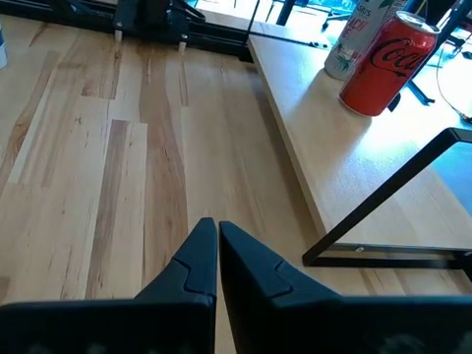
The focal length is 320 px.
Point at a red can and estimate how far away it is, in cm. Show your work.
Pixel: (402, 44)
Endpoints: (367, 50), (409, 78)
Size in pixels = sqrt((409 - 367)^2 + (78 - 50)^2) = 50 px
Actual size: about 6.3 cm
Distance = focal length * actual size / size in pixels = 320 * 6.3 / 50 = 40.3 cm
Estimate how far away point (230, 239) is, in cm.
8.6
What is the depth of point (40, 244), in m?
0.271
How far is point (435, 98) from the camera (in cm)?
266.9
